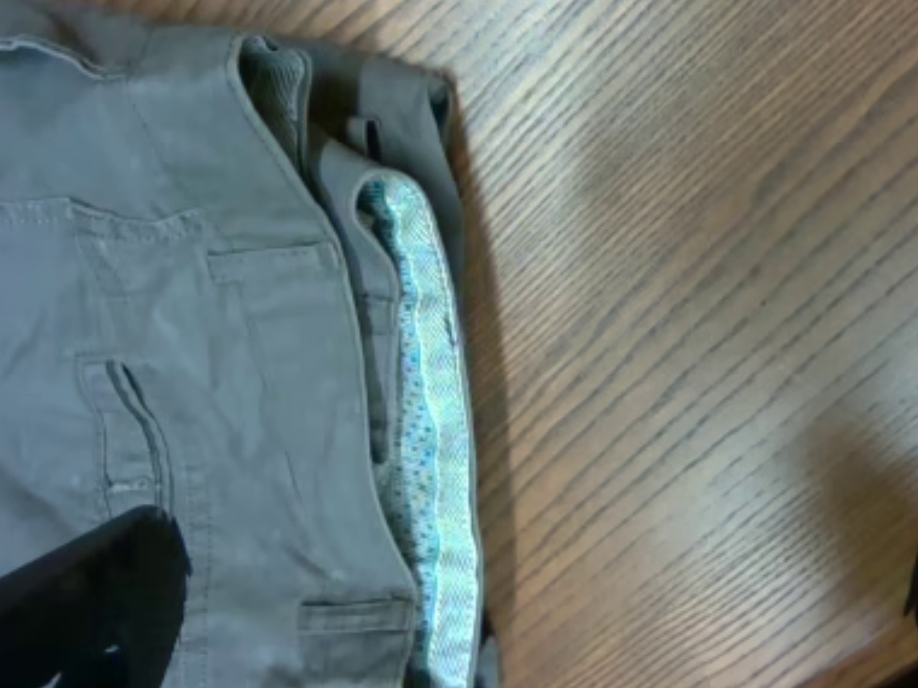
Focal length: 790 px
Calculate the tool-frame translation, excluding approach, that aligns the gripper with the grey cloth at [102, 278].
6.9 in left; 2.4 in down
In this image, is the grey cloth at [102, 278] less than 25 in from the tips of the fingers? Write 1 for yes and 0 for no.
1
